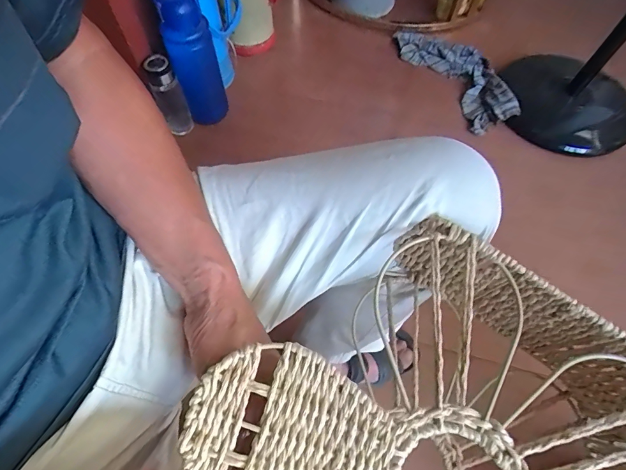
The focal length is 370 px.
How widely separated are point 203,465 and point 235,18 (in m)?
0.958

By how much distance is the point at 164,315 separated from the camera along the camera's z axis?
1.085ft

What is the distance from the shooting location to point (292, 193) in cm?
34.5

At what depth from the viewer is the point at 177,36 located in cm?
79.0

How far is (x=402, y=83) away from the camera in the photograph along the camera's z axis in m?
1.216

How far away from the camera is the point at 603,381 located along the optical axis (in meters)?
0.317

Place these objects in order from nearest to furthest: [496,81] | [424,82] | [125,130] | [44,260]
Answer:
[44,260], [125,130], [496,81], [424,82]

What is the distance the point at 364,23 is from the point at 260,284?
3.872 ft

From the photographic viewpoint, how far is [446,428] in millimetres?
256

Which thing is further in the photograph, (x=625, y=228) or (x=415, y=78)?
(x=415, y=78)

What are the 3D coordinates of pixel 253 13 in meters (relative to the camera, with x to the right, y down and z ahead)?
(-0.158, -0.590, 0.995)

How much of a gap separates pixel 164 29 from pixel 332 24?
719mm

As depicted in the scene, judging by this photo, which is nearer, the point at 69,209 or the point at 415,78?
the point at 69,209

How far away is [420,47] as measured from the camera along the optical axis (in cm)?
115.6

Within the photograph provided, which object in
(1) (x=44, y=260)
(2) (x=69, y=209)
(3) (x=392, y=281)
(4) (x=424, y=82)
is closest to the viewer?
(1) (x=44, y=260)

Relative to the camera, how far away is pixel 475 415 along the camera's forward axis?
0.844 feet

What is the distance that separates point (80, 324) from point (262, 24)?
0.982m

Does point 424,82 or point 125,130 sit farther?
point 424,82

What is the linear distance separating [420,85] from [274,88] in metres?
0.489

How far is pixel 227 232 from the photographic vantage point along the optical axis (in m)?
0.348

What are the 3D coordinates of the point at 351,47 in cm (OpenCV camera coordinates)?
(13.7, -65.7, 130.7)

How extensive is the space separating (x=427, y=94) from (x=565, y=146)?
16.32 inches

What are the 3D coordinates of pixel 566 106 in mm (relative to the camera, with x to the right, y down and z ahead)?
(743, -375, 1094)
